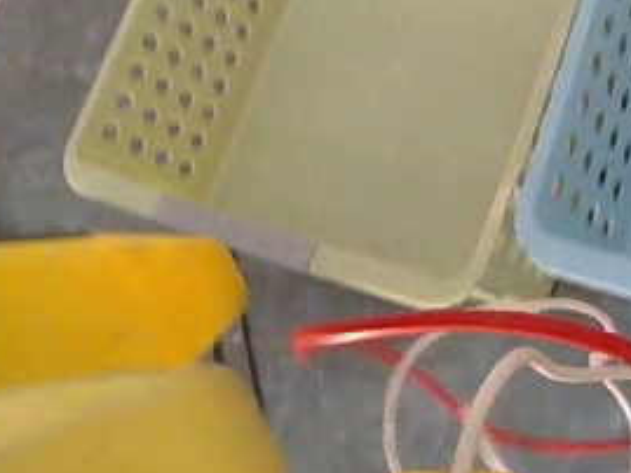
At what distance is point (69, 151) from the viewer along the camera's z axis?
0.41 meters

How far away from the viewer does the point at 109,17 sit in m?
0.56

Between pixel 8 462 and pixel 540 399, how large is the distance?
0.30 metres

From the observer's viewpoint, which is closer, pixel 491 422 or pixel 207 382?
pixel 207 382

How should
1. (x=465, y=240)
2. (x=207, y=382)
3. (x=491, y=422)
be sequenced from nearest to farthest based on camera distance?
(x=207, y=382), (x=491, y=422), (x=465, y=240)

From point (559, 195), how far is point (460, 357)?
4.06 inches

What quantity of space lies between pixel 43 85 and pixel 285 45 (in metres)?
0.18

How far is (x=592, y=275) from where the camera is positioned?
26.4 centimetres

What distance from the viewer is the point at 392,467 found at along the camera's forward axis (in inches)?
14.71

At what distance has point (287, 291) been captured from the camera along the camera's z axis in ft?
1.42

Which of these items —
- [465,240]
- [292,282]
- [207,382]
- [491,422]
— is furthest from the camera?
[292,282]

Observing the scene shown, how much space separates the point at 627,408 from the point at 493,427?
0.05 m

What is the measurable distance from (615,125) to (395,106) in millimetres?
128

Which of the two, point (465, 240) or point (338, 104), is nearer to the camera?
point (465, 240)

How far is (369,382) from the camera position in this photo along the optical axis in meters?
0.39

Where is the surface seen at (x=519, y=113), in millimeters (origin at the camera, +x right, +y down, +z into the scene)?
(88, -53, 384)

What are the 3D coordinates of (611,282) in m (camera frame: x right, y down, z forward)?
(0.086, 0.014, 0.260)

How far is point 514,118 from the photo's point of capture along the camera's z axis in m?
0.39

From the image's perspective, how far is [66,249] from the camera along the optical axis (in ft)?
0.61

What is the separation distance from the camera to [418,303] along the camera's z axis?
0.969 ft

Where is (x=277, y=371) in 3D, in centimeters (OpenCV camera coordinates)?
(-1.5, 6.0, 42.3)

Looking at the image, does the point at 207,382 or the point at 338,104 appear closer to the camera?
the point at 207,382
